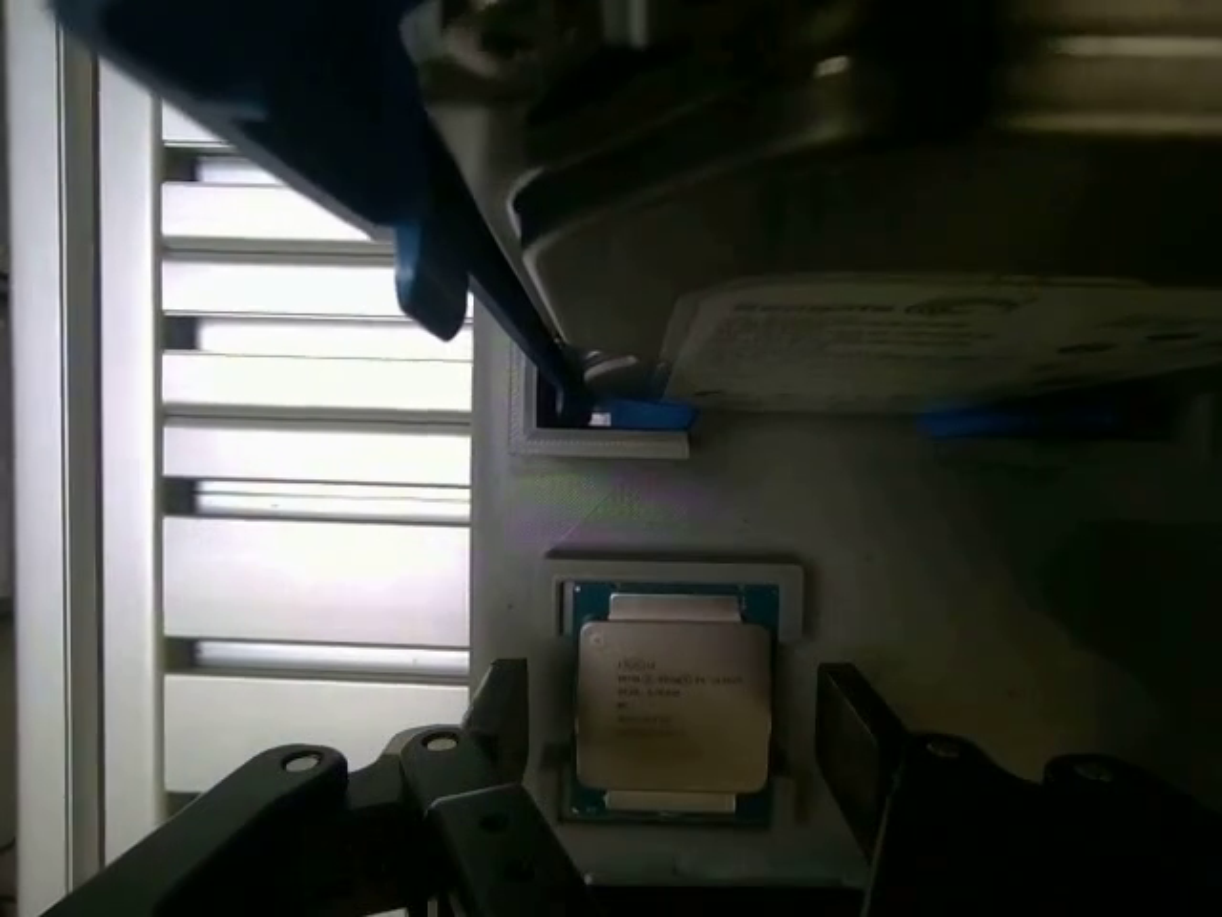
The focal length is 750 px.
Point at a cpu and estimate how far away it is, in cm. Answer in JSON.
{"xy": [671, 698], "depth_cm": 16.3}
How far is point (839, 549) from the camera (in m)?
0.174
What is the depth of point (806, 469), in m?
0.173
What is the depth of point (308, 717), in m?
0.186
